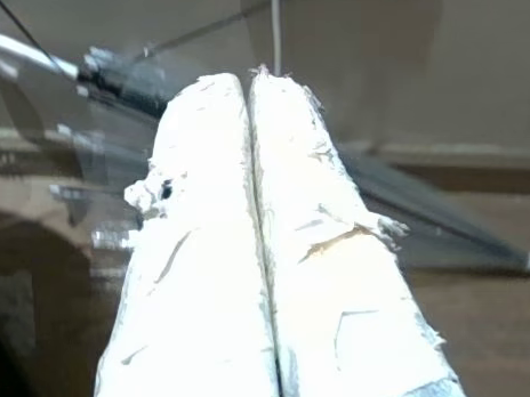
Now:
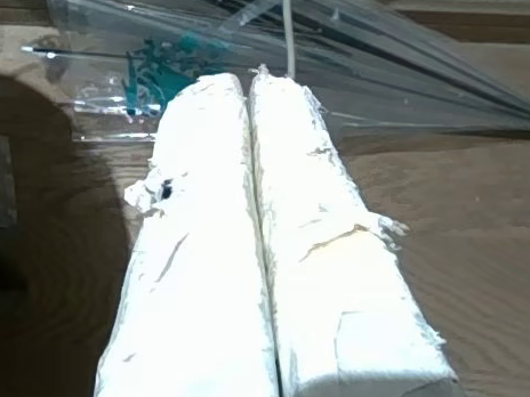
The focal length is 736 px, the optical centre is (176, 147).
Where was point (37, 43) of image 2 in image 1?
[63, 184]
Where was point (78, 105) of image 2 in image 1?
[97, 241]
